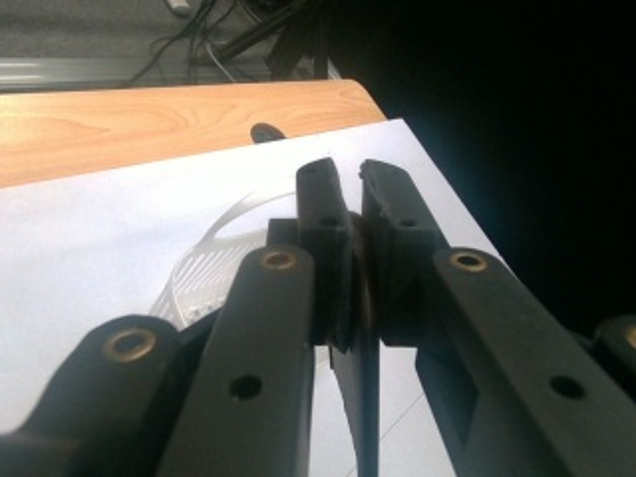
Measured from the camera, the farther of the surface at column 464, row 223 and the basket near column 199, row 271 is the surface at column 464, row 223.
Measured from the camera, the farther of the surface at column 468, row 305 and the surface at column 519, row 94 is the surface at column 519, row 94.
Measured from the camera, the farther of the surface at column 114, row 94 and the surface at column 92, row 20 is the surface at column 92, row 20.
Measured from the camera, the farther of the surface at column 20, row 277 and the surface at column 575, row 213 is the surface at column 575, row 213.
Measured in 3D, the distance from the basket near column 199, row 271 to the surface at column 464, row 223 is 17 inches.
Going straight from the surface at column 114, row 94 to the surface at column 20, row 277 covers 8 inches.
